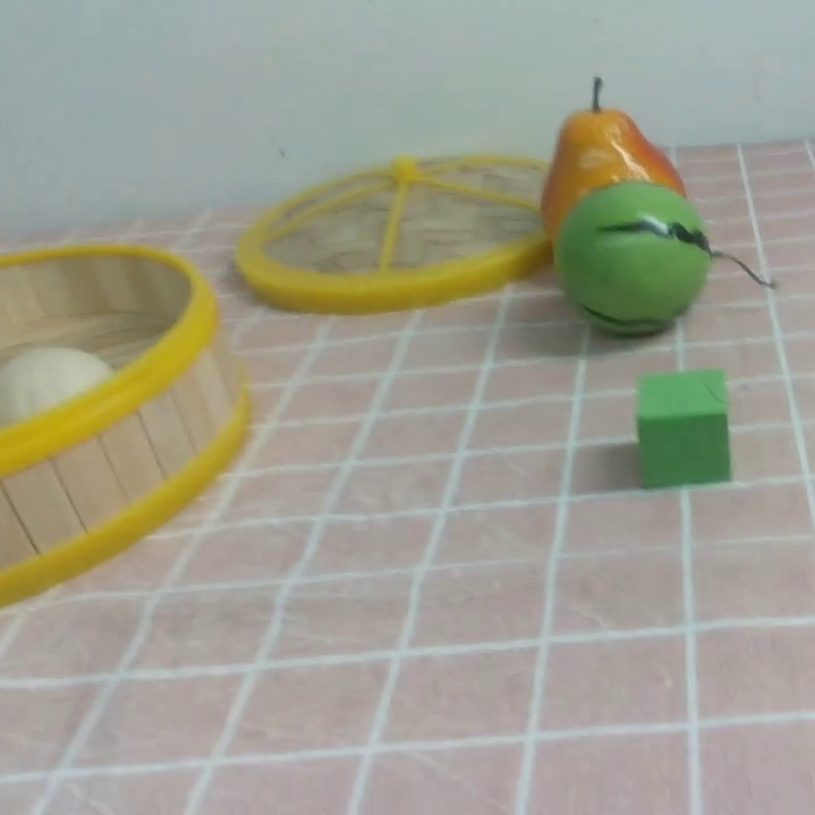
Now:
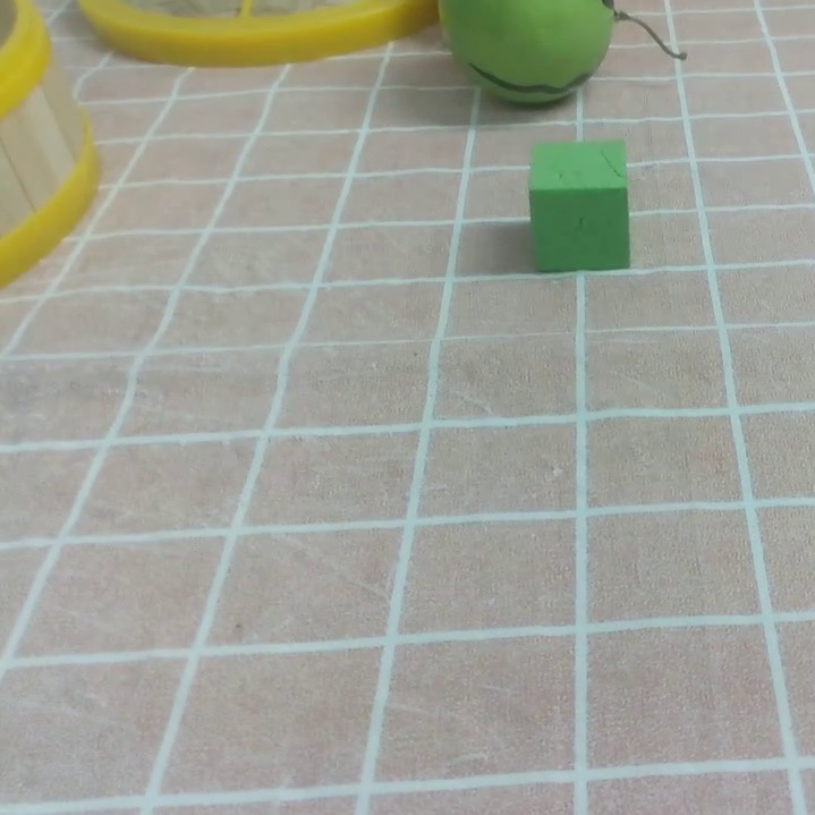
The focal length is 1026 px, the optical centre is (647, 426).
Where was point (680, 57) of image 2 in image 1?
[771, 285]
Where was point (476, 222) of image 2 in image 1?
[588, 444]
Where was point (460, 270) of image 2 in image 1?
[574, 489]
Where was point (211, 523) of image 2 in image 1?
[349, 741]
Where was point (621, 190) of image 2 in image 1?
[721, 414]
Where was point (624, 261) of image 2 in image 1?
[725, 475]
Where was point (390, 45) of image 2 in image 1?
[509, 287]
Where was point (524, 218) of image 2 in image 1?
[632, 438]
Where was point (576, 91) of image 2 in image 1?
[676, 320]
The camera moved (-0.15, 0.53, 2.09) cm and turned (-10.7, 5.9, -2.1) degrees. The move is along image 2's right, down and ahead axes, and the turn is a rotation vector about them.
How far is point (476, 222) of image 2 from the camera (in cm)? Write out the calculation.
Same point in image 1: (588, 444)
Lens distortion: small
Corrected for the turn = (588, 444) rotated by (10.7, -5.9, 2.1) degrees = (482, 245)
Parallax in y = 245 - 222 = 23 px
Pixels from centre = 245 - 426 = -181 px
Depth = (focal length * move down - pixels from centre * move ahead) / parallax = (1026 * 0.53 - (-181) * 2.09) / 23 = (543.78 - (-378.29)) / 23 = 922.07 / 23 = 40.1 cm
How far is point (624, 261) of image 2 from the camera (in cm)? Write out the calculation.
Same point in image 1: (725, 475)
Lens distortion: small
Corrected for the turn = (725, 475) rotated by (10.7, -5.9, 2.1) degrees = (621, 283)
Parallax in y = 283 - 261 = 22 px
Pixels from centre = 283 - 426 = -143 px
Depth = (focal length * move down - pixels from centre * move ahead) / parallax = (1026 * 0.53 - (-143) * 2.09) / 22 = (543.78 - (-298.87)) / 22 = 842.65 / 22 = 38.3 cm
